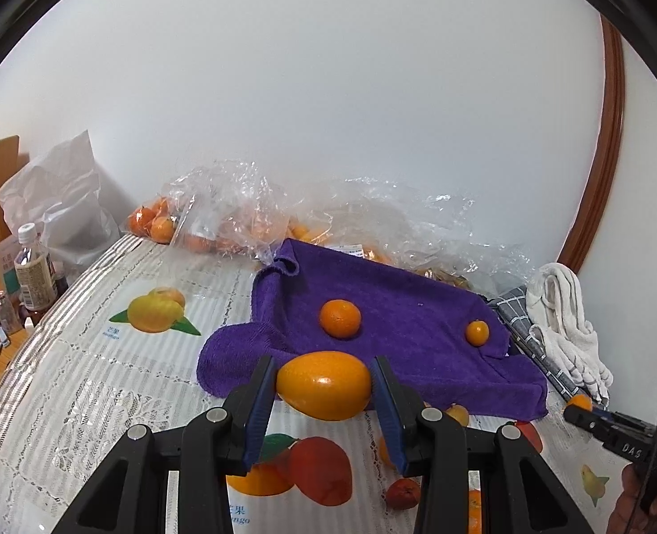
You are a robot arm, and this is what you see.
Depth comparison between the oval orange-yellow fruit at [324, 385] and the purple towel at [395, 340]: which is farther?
purple towel
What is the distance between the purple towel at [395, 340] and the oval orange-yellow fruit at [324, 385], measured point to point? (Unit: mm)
202
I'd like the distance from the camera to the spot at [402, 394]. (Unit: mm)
82
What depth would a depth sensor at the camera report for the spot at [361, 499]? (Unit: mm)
127
